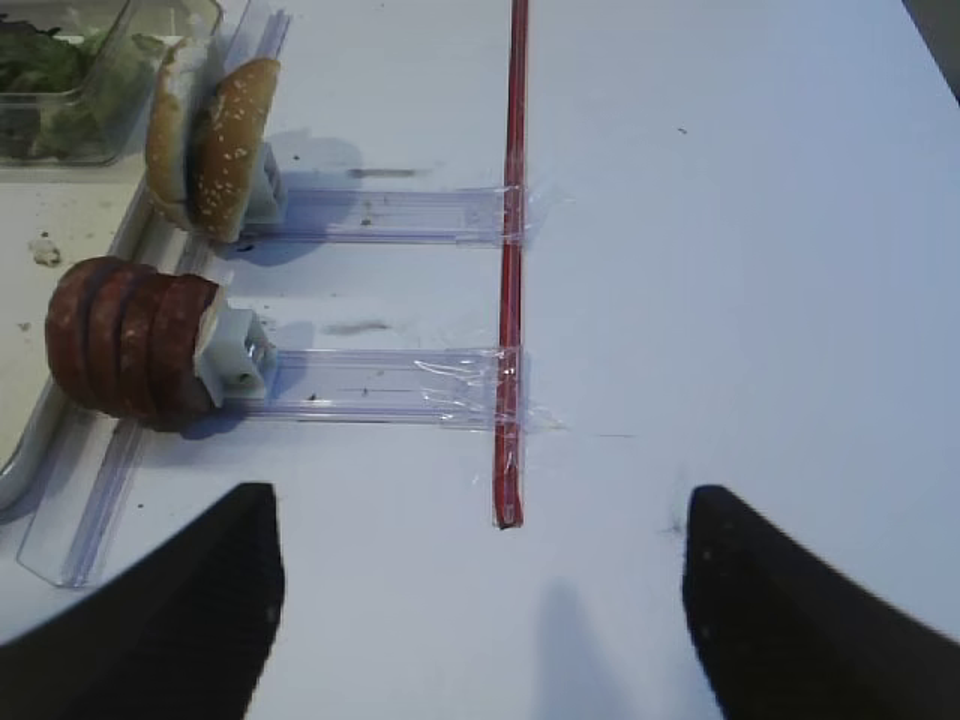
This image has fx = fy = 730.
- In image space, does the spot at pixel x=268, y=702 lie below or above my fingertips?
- Below.
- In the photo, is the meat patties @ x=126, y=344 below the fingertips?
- No.
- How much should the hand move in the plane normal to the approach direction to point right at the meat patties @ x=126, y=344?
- 0.129 m left, 0.027 m down.
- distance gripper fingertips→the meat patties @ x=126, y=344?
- About 0.200 m.
